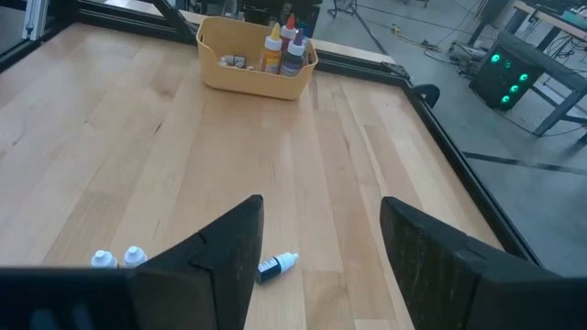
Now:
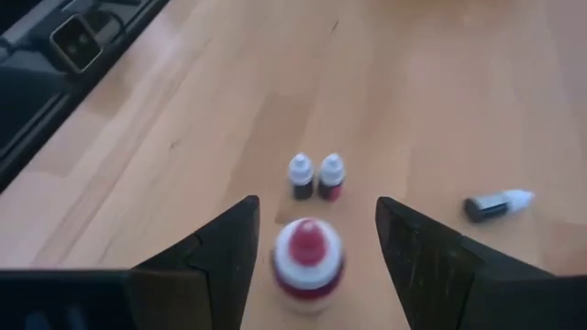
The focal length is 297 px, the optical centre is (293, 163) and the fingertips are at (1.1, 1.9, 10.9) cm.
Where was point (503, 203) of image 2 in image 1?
[276, 265]
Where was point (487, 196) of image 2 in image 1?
[264, 261]
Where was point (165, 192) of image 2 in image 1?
out of view
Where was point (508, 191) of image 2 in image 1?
[280, 254]
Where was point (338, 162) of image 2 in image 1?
[139, 252]
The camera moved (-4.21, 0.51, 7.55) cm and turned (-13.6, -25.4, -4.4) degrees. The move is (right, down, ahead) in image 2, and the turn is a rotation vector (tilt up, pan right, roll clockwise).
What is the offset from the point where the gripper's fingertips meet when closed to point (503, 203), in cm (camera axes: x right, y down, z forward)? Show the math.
Same point in image 1: (276, 265)
Lens distortion: small
Without the rotation = (276, 265) rotated by (13.6, 25.4, 4.4) degrees = (406, 198)
Shift in x = 406 - 503 = -97 px
Pixels from centre = 406 - 293 = 113 px
Depth = (focal length * move right - pixels from centre * move ahead) / shift = (297 * (-4.21) - 113 * 7.55) / (-97) = (-1250.37 - 853.15) / (-97) = -2103.52 / (-97) = 21.7 cm
Right of the camera ≈ 15.6 cm
Down from the camera ≈ 3.0 cm
From the fingertips = (right, down, depth) - fingertips = (15.6, 3.0, 21.7) - (1.1, 1.9, 10.9) = (14.5, 1.1, 10.8) cm
Would the fingertips close on that exact spot? no
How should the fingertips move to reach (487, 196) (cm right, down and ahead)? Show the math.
Same point in image 1: (264, 261)
Lens distortion: small
Without the rotation = (264, 261) rotated by (13.6, 25.4, 4.4) degrees = (394, 192)
Shift in x = 394 - 487 = -93 px
Pixels from centre = 394 - 293 = 101 px
Depth = (focal length * move right - pixels from centre * move ahead) / shift = (297 * (-4.21) - 101 * 7.55) / (-93) = (-1250.37 - 762.55) / (-93) = -2012.92 / (-93) = 21.6 cm
Right of the camera ≈ 14.3 cm
Down from the camera ≈ 2.5 cm
From the fingertips = (right, down, depth) - fingertips = (14.3, 2.5, 21.6) - (1.1, 1.9, 10.9) = (13.2, 0.6, 10.7) cm
Would the fingertips close on that exact spot? no
